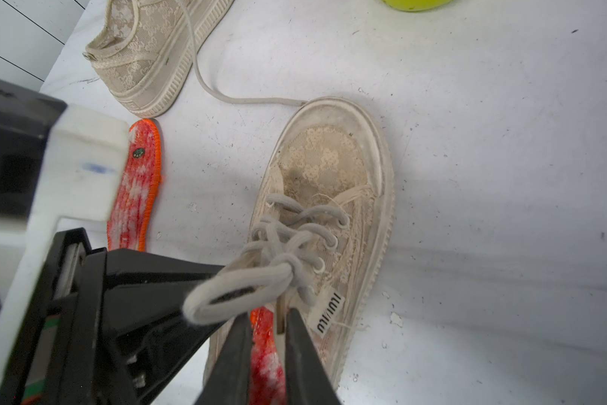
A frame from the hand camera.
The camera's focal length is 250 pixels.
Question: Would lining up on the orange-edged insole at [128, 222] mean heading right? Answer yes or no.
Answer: No.

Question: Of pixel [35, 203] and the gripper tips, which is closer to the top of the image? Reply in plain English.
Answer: Pixel [35, 203] is closer to the top edge than the gripper tips.

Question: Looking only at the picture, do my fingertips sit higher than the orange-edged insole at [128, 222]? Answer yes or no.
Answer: No.

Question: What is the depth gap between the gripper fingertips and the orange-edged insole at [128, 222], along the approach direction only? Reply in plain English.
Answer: Only counting the approach direction, the orange-edged insole at [128, 222] is forward of the fingertip plane by 17.2 centimeters.

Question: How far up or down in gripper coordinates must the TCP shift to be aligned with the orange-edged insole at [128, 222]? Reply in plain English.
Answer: For the arm to point straight at the orange-edged insole at [128, 222], its up/down shift in the gripper's frame is 8.0 centimeters down.

